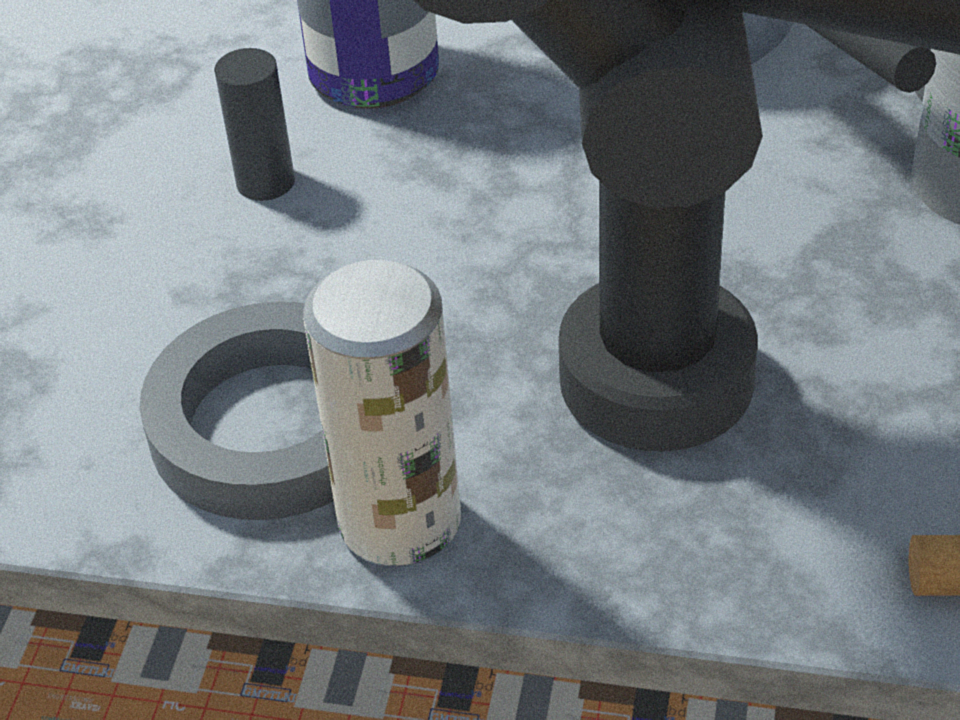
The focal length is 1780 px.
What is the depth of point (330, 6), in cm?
92.4
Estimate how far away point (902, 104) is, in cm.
95.5
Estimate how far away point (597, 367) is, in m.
0.780
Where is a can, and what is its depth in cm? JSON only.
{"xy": [385, 409], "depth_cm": 67.8}
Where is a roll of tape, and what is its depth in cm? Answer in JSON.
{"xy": [212, 464], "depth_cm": 76.6}
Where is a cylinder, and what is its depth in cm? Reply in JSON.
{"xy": [255, 123], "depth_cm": 88.9}
